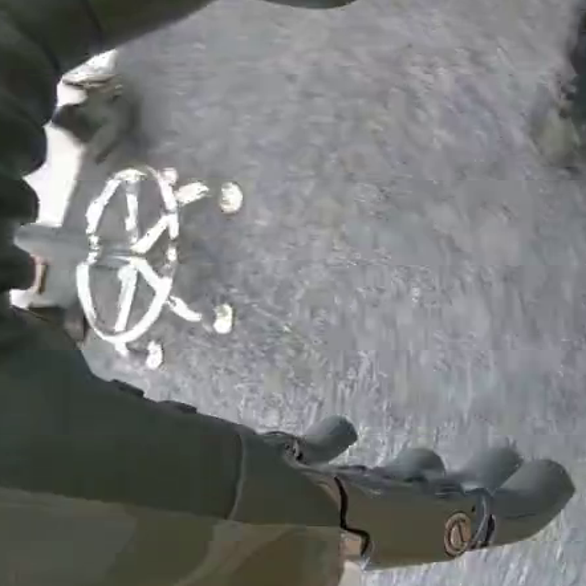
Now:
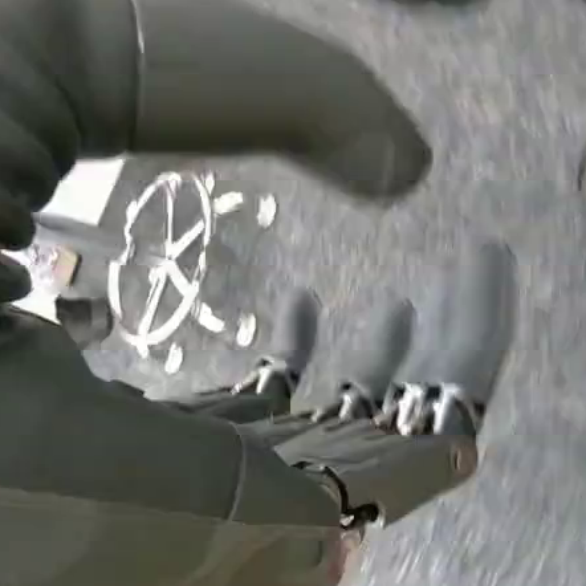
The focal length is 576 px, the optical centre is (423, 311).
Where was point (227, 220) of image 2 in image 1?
[192, 213]
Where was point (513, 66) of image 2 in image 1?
[462, 30]
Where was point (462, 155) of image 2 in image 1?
[419, 124]
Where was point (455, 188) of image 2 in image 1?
[416, 157]
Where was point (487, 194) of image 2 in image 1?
[448, 159]
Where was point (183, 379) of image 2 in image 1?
[166, 374]
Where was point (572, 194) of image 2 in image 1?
[529, 150]
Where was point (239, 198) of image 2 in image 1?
[202, 187]
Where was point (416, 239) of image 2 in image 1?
[383, 212]
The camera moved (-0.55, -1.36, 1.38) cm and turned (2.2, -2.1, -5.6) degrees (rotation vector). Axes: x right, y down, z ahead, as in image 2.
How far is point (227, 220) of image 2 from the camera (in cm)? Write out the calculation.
Same point in image 1: (192, 213)
Lens distortion: small
Corrected for the turn = (192, 213) rotated by (-2.2, 2.1, 5.6) degrees = (227, 216)
Parallax in y = 216 - 220 = -4 px, too small to triangulate
Depth ≈ 111.5 cm
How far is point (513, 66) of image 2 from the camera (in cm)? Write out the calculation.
Same point in image 1: (462, 30)
Lens distortion: small
Corrected for the turn = (462, 30) rotated by (-2.2, 2.1, 5.6) degrees = (508, 62)
Parallax in x = 508 - 513 = -5 px, too small to triangulate
Depth ≈ 80.9 cm
